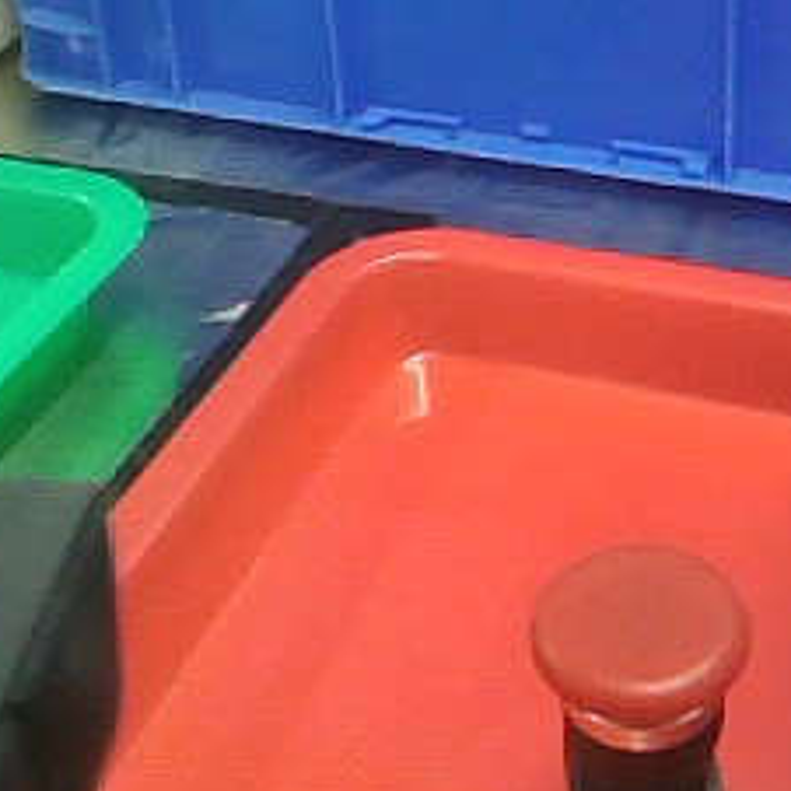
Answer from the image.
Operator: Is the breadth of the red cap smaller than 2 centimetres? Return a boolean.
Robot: false
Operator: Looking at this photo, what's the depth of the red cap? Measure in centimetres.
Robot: Looks like 29.7 centimetres.
